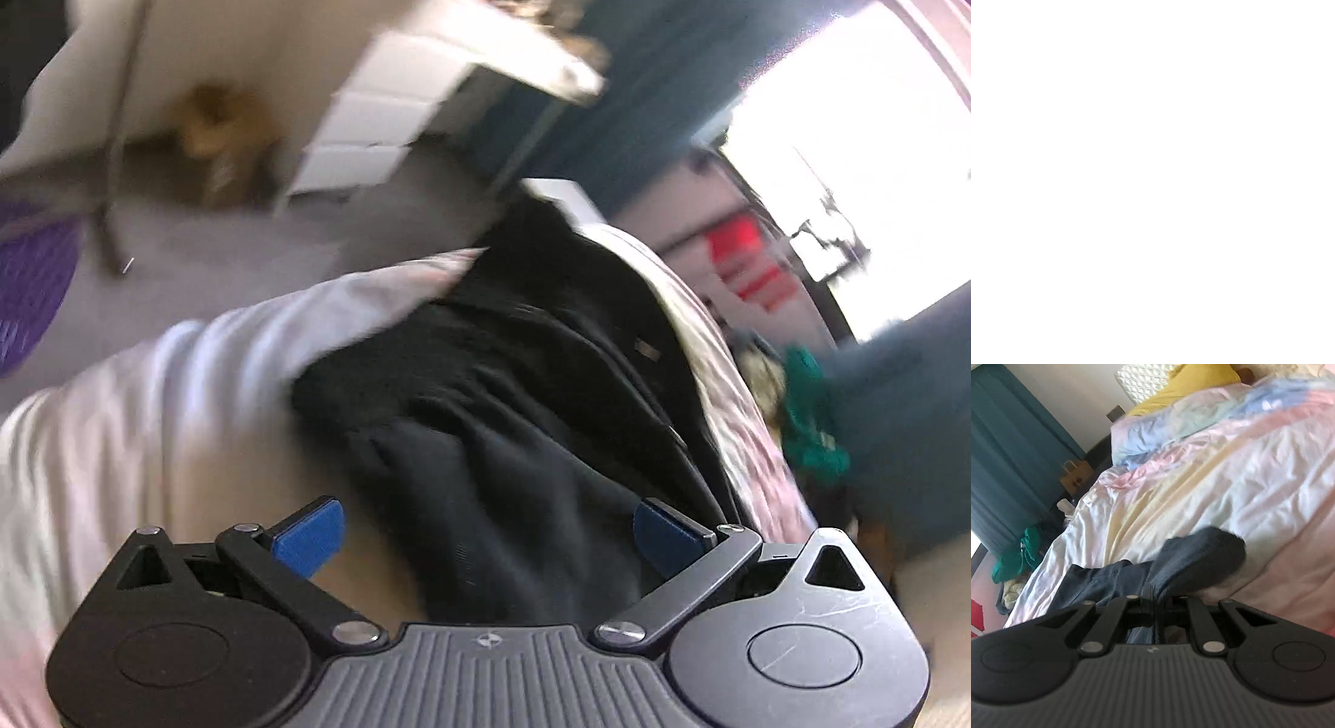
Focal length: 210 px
What is the distance between the yellow pillow at pixel (1189,385) and the sheet at pixel (1248,490), measured point to point? Answer: 707 mm
How far from the camera would you say the paper bag at pixel (1075,475) is? Answer: 1587 mm
What's the range from the camera to the sheet at pixel (1248,490)? Answer: 299 mm
Depth to the yellow pillow at pixel (1189,385), please. Answer: 688 mm
How far off is the paper bag at pixel (1075,475) from the spot at (1211,473)? Answer: 1489 mm
How far is the spot at (1295,507) from me, looking through this camera? Answer: 221 mm
At what distance from the camera does the spot at (1211,473) appear? Answer: 383 mm
Order the spot at (1138,433) and the spot at (1264,392) by distance to the camera: which is closest? Answer: The spot at (1264,392)
